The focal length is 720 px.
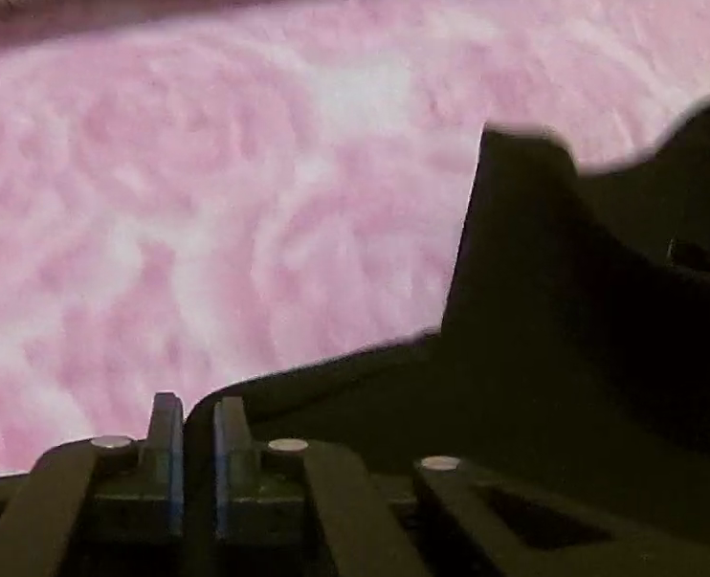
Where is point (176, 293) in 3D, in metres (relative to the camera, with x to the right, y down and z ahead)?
(-0.058, 0.002, 0.229)

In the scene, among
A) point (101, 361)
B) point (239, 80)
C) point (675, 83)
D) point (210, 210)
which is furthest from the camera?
point (675, 83)

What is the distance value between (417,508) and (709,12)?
462 mm

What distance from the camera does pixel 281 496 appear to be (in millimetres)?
98

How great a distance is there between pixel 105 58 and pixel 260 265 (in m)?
0.139

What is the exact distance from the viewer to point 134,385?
20.6 cm

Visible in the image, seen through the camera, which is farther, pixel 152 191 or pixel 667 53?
pixel 667 53

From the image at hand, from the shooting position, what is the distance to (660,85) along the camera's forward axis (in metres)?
0.354

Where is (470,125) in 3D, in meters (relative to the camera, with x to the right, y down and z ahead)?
(0.052, -0.070, 0.306)

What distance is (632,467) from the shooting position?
19.7cm

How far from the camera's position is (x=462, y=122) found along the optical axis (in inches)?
12.05

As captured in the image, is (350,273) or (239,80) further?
(239,80)

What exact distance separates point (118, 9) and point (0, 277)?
0.569 ft

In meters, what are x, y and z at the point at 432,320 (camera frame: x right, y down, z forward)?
(0.026, 0.011, 0.237)

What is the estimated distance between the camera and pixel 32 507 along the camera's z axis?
77 mm

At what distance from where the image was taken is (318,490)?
0.302 ft

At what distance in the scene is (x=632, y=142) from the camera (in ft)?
1.046

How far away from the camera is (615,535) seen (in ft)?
0.263

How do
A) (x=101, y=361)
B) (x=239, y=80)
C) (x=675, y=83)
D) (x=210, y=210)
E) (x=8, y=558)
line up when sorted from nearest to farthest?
(x=8, y=558), (x=101, y=361), (x=210, y=210), (x=239, y=80), (x=675, y=83)

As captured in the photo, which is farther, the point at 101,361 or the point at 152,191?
the point at 152,191

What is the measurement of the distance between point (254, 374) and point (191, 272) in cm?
4.4

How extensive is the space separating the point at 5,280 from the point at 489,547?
19.7cm
